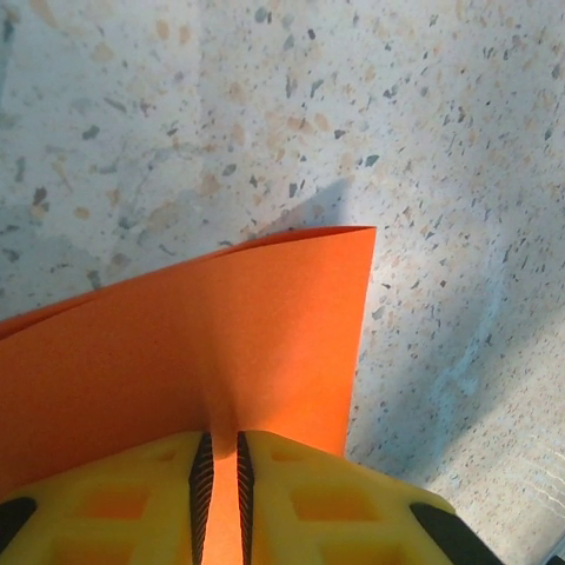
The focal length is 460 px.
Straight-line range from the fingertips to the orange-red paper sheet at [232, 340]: 0.025 m.
